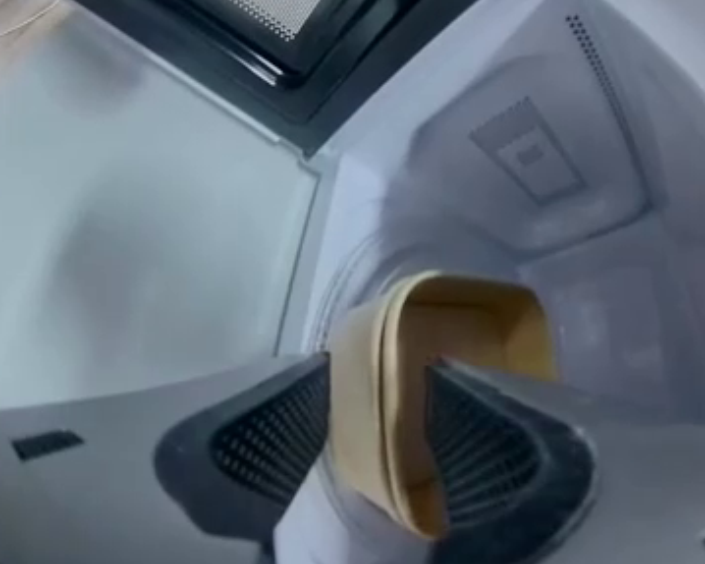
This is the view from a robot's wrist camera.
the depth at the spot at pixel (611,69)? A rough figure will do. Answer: around 4in
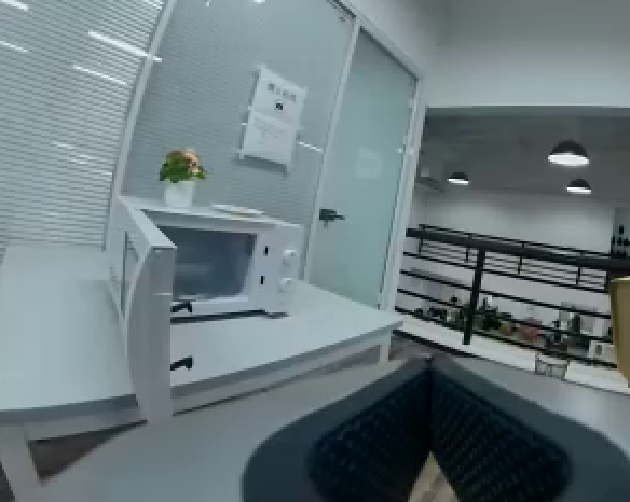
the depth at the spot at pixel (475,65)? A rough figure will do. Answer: around 90in
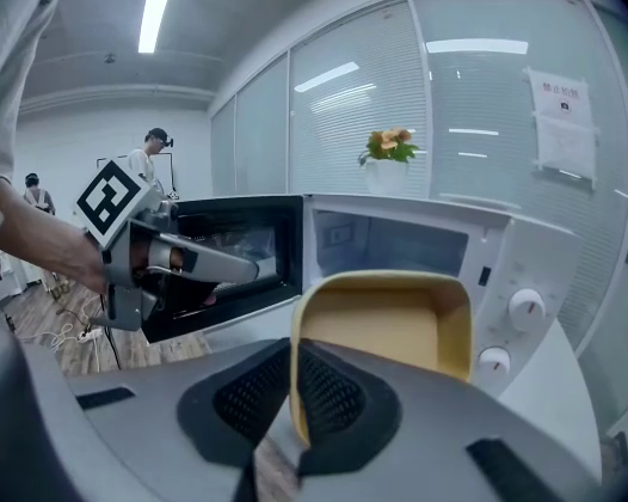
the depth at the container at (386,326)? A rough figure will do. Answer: around 6in
